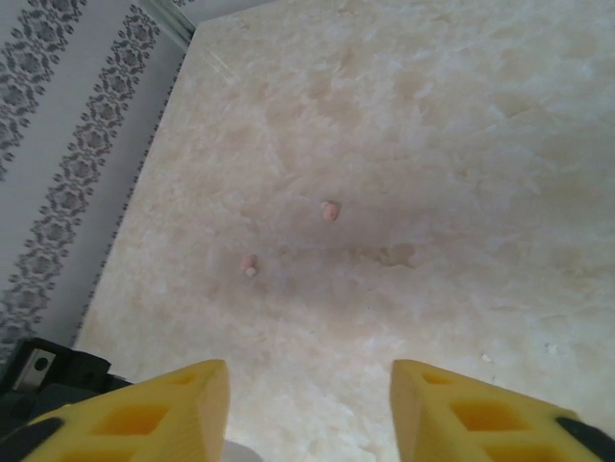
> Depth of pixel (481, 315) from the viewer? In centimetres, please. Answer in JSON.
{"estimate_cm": 34.6}
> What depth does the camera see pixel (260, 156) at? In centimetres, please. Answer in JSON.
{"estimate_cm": 55.6}
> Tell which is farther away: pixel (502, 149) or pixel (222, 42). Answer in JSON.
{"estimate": "pixel (222, 42)"}
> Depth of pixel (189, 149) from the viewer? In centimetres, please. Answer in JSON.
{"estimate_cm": 64.9}
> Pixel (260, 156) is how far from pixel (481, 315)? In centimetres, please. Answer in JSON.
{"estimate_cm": 36.4}
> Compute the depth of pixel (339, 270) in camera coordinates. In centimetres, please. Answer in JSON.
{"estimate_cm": 43.3}
